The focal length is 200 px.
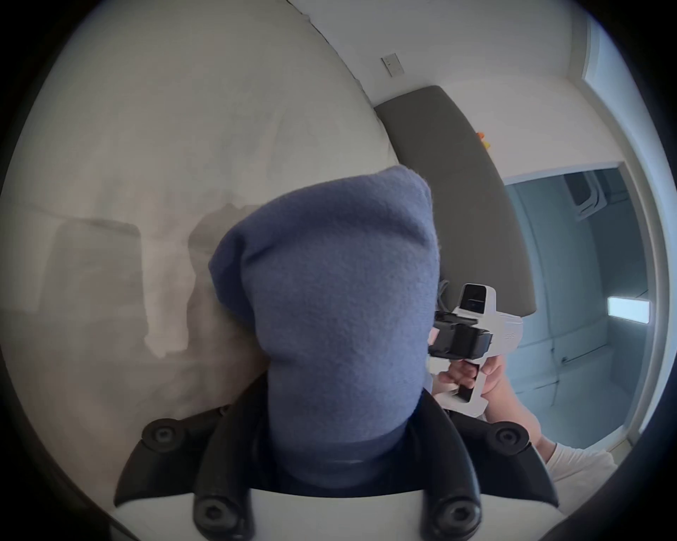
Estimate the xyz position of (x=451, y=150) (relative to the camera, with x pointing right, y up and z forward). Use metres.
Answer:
(0.590, 0.635, 0.817)

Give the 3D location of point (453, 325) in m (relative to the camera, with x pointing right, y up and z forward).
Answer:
(0.110, -0.052, 0.168)

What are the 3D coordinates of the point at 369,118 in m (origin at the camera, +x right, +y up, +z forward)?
(0.103, 0.514, 0.542)

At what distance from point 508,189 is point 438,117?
57.3 centimetres

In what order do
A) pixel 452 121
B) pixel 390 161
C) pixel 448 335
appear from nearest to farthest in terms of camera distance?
pixel 448 335
pixel 390 161
pixel 452 121

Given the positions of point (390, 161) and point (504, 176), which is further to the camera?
point (504, 176)

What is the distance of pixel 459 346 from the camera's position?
0.531ft

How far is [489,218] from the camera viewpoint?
73.0cm

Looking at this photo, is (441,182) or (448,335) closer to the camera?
(448,335)

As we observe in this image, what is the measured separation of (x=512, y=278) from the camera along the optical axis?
66.6 cm

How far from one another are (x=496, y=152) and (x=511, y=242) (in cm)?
53.5

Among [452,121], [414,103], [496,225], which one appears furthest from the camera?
[414,103]

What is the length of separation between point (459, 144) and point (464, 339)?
43.22 inches

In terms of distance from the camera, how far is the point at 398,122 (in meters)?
0.975

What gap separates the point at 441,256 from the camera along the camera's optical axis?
33.33 inches

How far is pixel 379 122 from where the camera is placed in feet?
2.662

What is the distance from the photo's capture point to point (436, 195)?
865 mm

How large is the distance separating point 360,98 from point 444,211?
621 mm

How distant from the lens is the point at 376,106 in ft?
3.453

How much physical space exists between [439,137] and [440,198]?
0.382 metres

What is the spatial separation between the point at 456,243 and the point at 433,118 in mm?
771

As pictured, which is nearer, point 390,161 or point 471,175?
point 390,161

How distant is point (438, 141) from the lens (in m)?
0.853
